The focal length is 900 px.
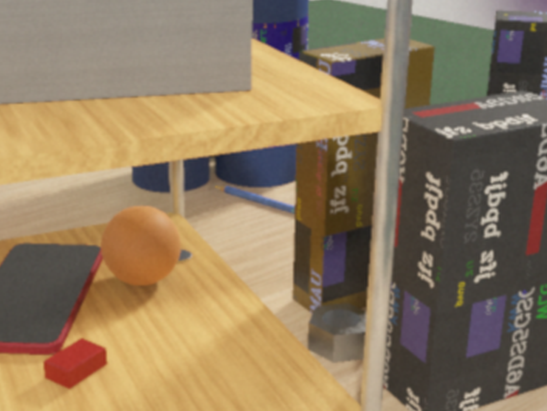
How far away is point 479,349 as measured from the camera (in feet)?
1.69

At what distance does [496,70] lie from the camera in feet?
2.12

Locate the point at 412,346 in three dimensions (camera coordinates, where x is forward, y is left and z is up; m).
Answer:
(0.515, -0.078, -0.080)

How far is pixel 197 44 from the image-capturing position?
0.44 meters

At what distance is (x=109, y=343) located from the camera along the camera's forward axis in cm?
56.9

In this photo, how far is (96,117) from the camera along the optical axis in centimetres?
41.5

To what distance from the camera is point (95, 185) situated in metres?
0.86

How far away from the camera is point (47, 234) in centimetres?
72.1

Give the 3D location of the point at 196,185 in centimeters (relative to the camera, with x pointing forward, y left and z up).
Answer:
(84.9, 7.4, 1.9)

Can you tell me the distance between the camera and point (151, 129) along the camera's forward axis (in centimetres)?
39.9
